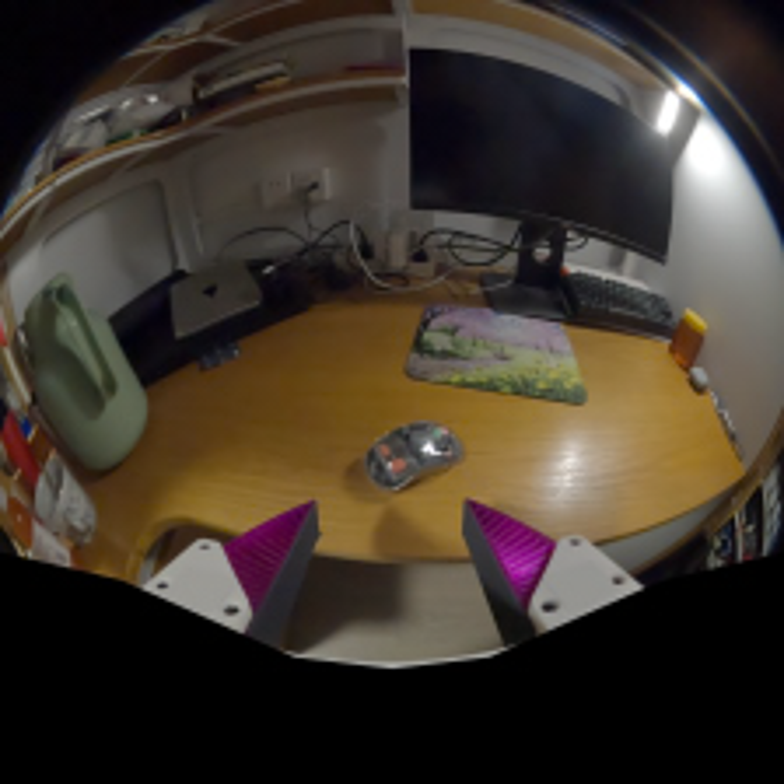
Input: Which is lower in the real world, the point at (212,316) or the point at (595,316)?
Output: The point at (595,316).
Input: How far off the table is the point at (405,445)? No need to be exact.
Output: Approx. 32 millimetres.
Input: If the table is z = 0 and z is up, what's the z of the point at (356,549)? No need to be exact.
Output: Approx. 0 millimetres.
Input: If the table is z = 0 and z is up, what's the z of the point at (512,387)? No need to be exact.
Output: Approx. 0 millimetres.
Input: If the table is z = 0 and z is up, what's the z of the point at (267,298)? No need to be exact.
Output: Approx. 40 millimetres.
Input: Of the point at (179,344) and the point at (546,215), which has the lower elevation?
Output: The point at (179,344).
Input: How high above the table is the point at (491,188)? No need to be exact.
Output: Approx. 230 millimetres.
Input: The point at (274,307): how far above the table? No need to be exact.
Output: Approx. 26 millimetres.
